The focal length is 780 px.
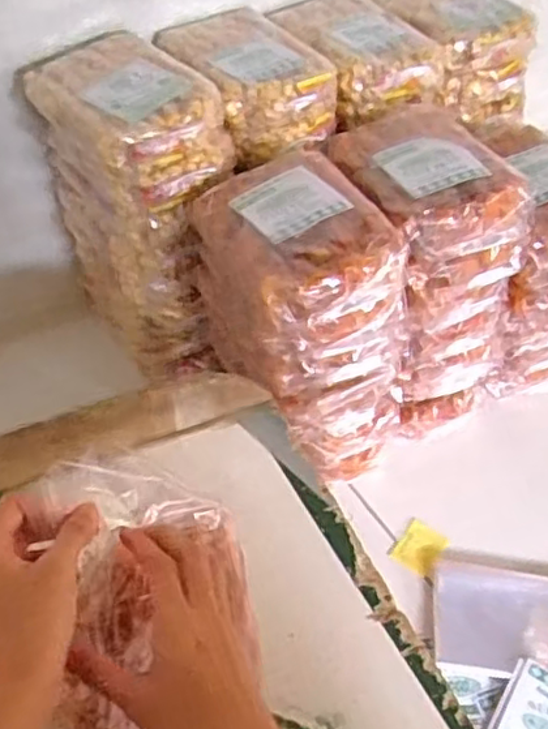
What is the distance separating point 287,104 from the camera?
89.7 cm

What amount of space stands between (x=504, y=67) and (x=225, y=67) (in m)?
0.40

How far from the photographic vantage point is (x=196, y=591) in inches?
16.36

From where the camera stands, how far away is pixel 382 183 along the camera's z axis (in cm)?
85.1

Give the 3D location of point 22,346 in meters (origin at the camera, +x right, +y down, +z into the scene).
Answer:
(-0.358, -0.026, 1.106)

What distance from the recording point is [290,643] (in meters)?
0.66

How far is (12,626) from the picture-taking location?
36.8 cm

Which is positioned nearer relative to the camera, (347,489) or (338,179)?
(338,179)

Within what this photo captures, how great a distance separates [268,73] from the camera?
2.923 ft

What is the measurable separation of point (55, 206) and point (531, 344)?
2.245 feet

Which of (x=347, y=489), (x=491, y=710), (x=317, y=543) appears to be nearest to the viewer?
(x=317, y=543)

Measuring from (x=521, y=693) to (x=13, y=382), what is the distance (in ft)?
2.49

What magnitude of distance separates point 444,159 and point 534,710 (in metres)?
0.57

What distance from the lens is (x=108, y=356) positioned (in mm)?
1135

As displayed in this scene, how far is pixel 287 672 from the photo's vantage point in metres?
0.65

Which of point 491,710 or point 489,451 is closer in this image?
point 491,710

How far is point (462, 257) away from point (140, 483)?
0.48 meters

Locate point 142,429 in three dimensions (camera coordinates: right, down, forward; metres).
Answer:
(-0.130, 0.065, 0.774)

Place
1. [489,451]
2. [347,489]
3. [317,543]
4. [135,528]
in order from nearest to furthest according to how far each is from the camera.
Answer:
[135,528] < [317,543] < [347,489] < [489,451]

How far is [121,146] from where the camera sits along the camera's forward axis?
0.81 meters

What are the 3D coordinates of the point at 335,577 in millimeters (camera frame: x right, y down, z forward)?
(56, 193, 711)

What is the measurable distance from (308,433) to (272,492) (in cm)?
17.4

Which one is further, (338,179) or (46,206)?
(46,206)
